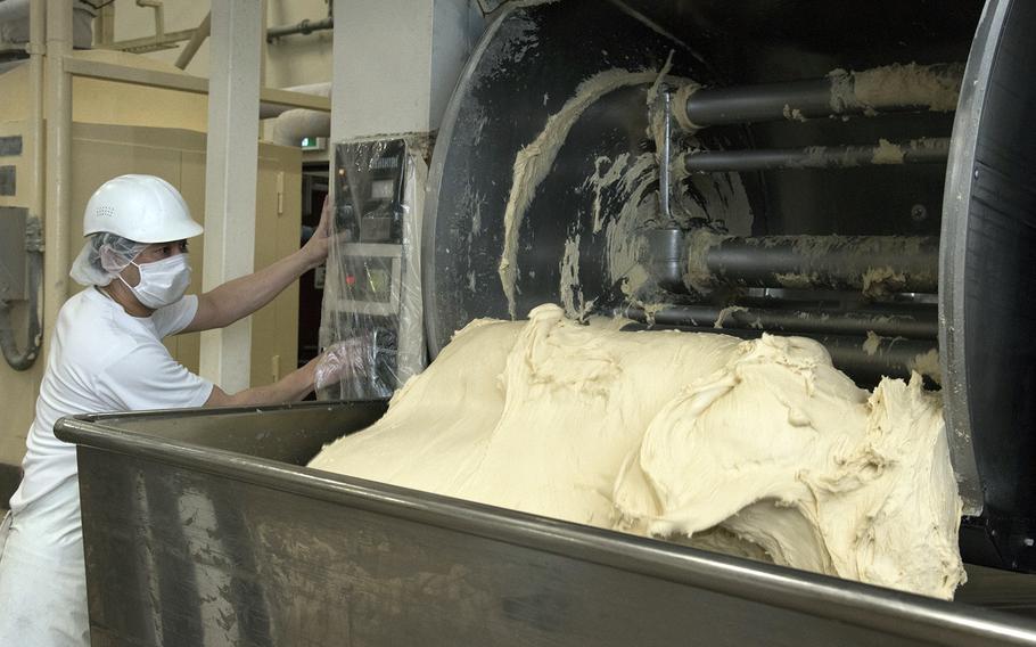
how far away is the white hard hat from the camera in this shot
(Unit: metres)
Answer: Looks like 3.73m.
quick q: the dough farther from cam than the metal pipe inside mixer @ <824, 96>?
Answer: no
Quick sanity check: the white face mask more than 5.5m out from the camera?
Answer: no
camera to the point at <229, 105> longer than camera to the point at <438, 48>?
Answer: yes
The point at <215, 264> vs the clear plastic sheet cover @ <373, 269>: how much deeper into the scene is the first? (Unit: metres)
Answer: 0.62m behind.
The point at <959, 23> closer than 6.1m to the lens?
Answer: yes
